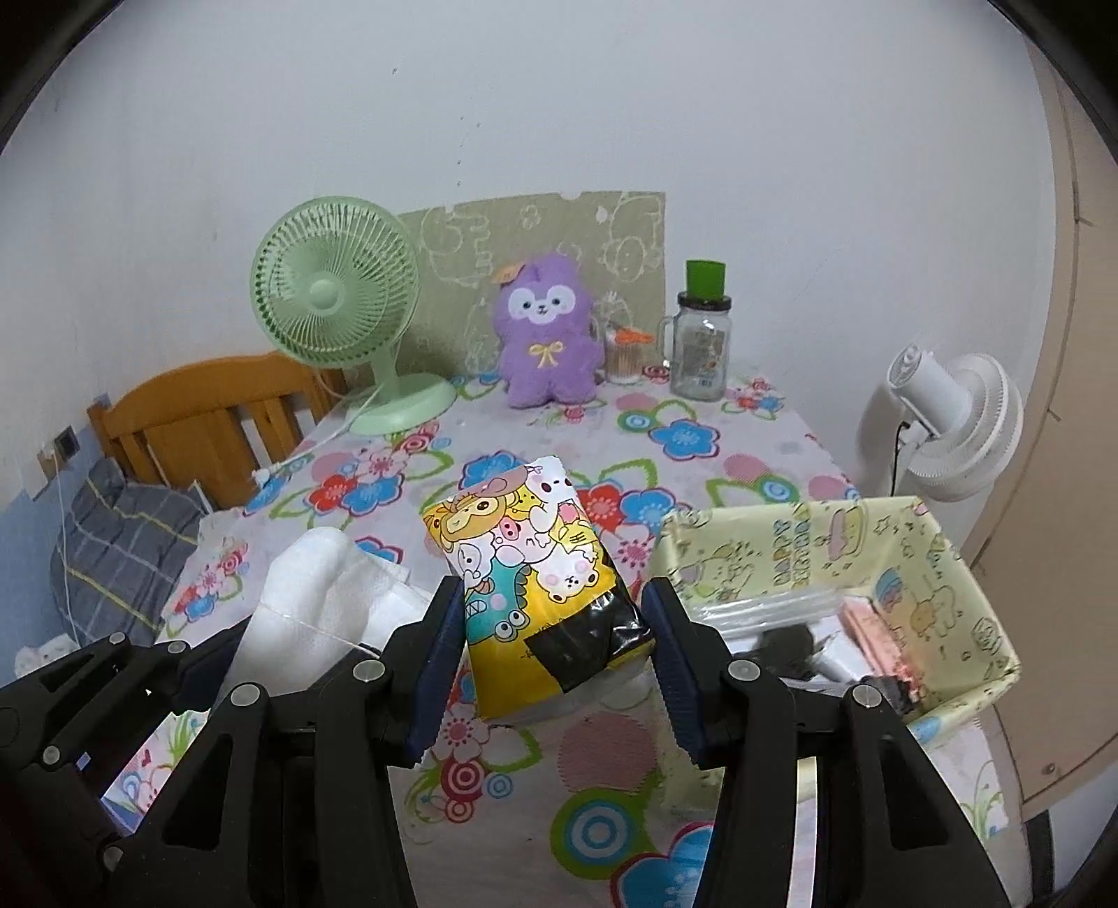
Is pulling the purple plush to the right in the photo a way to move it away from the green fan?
yes

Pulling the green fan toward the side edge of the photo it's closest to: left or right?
left

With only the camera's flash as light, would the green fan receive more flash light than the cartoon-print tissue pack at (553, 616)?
no

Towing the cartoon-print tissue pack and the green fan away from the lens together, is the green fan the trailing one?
no

